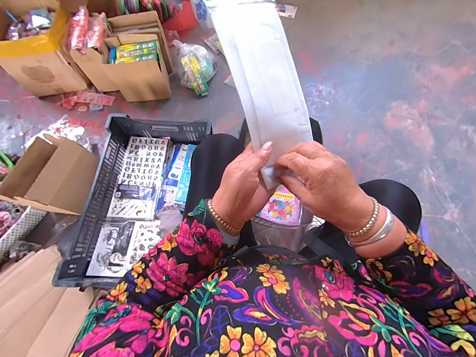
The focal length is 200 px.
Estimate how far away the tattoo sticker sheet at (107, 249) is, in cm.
71.7
